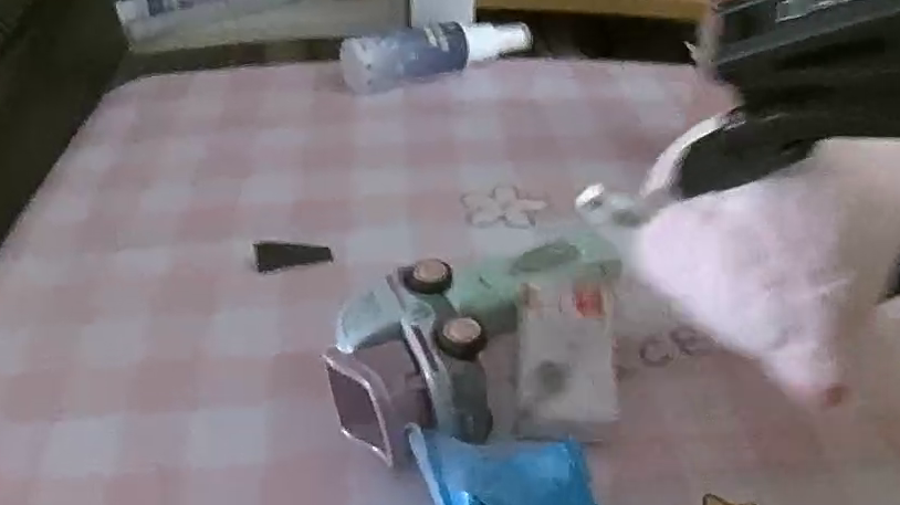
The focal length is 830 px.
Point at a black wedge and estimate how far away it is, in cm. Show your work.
Pixel: (293, 254)
Opposite edges: (253, 257), (333, 257)
Span in pixels = 333 − 253 = 80 px
True span ≈ 3.3 cm
Depth = focal length × true span / span in pixels = 830 × 3.3 / 80 = 34.2 cm
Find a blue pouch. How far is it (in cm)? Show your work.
Pixel: (517, 494)
Opposite edges: (430, 498), (590, 481)
Span in pixels = √((590 − 430)² + (498 − 481)²) = 161 px
True span ≈ 4.4 cm
Depth = focal length × true span / span in pixels = 830 × 4.4 / 161 = 22.7 cm
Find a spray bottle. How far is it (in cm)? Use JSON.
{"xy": [430, 50], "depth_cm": 44.5}
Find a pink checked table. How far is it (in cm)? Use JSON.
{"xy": [154, 274], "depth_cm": 31.3}
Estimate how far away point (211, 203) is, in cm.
35.5
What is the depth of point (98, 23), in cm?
44.3
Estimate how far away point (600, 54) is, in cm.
52.1
